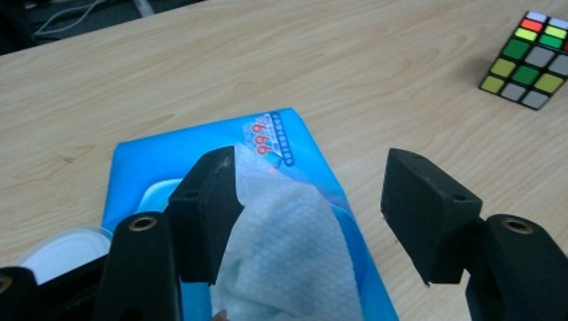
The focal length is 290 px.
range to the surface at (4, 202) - 0.219 metres
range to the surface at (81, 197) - 0.221 metres
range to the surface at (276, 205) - 0.135 metres
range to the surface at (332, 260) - 0.124 metres
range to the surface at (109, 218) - 0.147 metres
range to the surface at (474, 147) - 0.246 metres
